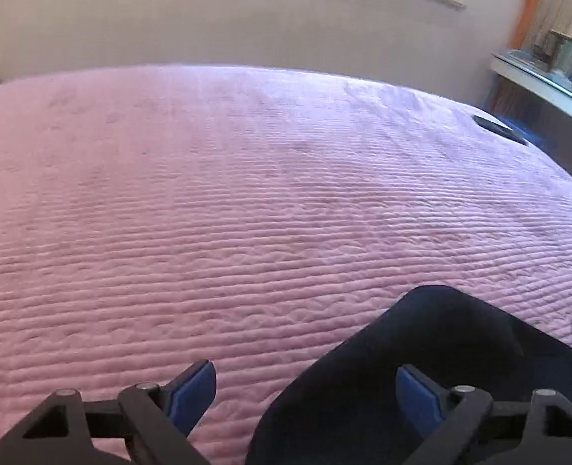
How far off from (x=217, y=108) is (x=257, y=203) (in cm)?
28.1

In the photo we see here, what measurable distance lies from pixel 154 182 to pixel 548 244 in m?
0.517

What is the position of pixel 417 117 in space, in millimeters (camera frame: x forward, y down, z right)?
(757, -257, 280)

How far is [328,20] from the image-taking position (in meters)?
1.398

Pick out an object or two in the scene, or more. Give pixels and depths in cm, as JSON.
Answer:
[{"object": "pink quilted bedspread", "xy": [260, 205], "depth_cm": 38.3}]

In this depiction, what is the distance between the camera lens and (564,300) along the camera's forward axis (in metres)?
0.343

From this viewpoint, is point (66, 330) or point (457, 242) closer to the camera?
point (66, 330)

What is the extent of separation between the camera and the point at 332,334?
0.264m

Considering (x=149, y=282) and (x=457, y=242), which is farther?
(x=457, y=242)

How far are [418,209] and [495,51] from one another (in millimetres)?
1758

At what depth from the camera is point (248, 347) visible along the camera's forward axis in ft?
0.802

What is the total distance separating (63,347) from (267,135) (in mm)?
396

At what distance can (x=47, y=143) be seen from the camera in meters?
0.434

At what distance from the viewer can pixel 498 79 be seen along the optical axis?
1.652 metres

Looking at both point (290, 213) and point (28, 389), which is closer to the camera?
point (28, 389)

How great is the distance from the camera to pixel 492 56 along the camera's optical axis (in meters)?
1.582

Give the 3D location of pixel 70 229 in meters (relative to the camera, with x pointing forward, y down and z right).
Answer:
(0.309, -0.008, -0.201)

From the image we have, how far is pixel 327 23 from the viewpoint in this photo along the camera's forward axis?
1.404 metres
